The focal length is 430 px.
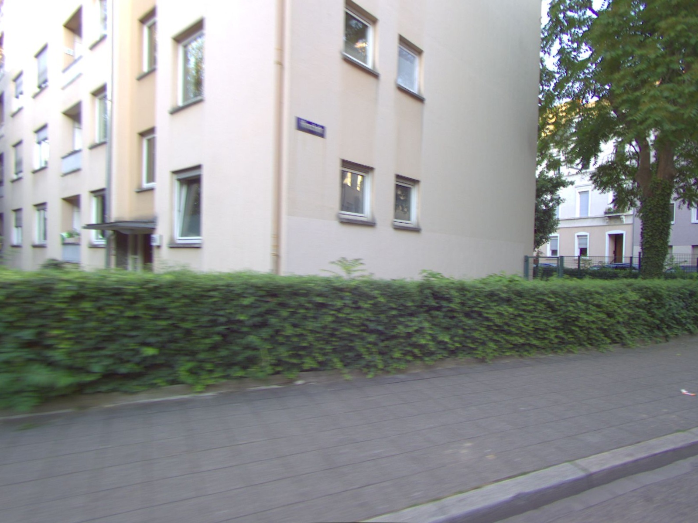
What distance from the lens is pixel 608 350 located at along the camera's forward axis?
6.51 meters

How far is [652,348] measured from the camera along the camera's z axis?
6.62m

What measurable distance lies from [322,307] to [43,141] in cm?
1742

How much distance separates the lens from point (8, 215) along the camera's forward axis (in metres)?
20.1

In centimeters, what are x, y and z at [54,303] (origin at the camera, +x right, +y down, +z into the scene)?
(-256, 36, 384)

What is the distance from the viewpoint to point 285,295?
4796 mm

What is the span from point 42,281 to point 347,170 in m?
5.96

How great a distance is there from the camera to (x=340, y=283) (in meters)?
5.05

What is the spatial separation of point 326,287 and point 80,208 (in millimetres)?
11623

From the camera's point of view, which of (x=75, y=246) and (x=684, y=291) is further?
(x=75, y=246)

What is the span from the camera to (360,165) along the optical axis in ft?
27.4

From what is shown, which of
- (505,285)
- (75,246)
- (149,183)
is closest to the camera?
(505,285)

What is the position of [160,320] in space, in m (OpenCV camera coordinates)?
(-1.83, 0.56, 4.24)

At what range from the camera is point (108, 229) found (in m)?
11.8

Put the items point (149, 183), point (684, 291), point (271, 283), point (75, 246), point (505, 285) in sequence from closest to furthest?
point (271, 283)
point (505, 285)
point (684, 291)
point (149, 183)
point (75, 246)

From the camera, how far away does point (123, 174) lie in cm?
1171

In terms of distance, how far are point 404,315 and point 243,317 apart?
2.02 m

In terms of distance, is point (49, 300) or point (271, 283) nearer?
point (49, 300)

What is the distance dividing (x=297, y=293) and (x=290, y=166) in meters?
2.75

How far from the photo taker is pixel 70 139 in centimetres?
1510

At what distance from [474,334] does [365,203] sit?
3.48 meters

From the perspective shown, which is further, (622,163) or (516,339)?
(622,163)

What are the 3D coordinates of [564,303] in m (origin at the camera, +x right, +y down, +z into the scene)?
(3.36, 0.63, 6.56)
